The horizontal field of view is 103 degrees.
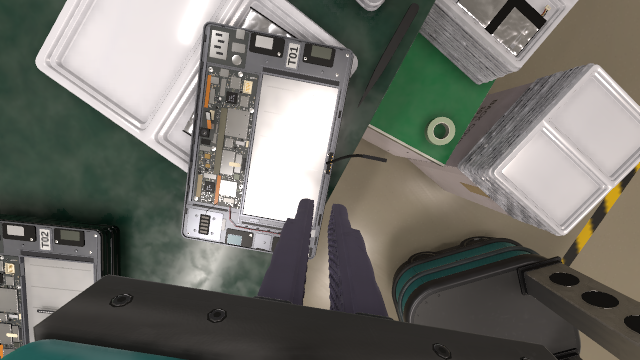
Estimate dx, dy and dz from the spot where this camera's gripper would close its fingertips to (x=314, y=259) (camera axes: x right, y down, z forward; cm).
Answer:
(-2.5, 32.0, 91.2)

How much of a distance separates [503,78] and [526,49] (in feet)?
2.076

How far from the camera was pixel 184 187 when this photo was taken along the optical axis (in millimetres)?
309

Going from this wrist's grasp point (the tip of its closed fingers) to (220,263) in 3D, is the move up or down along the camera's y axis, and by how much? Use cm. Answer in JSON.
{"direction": "down", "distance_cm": 7.7}

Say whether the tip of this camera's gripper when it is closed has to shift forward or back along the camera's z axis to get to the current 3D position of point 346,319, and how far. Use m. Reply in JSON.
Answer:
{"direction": "back", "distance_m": 0.135}

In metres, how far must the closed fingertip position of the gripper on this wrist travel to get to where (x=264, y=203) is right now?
0.111

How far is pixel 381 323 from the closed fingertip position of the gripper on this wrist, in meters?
0.136

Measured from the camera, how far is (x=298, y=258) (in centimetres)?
11.6

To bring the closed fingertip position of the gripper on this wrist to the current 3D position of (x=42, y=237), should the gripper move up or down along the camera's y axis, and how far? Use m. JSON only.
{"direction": "down", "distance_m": 0.036}

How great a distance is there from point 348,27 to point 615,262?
1606 mm

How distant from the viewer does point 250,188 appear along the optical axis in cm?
29.4

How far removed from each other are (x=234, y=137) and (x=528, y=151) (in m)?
0.580

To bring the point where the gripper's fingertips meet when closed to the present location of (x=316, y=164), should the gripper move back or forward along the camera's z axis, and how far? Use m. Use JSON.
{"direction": "forward", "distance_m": 0.083}

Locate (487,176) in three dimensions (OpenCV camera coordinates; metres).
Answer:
(0.360, -0.008, 0.548)

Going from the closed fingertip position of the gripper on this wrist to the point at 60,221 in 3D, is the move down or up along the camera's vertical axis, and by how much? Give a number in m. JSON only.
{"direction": "down", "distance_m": 0.021}

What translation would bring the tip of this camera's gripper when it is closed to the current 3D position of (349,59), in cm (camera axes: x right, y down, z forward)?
(3.0, -15.6, 6.3)

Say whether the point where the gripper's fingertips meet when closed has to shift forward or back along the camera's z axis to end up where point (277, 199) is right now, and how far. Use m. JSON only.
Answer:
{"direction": "forward", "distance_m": 0.089}

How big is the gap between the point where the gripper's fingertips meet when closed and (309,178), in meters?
0.092

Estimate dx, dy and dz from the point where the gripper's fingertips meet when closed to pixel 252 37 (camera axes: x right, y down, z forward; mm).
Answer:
(-71, -177, 60)

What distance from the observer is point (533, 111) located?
21.68 inches
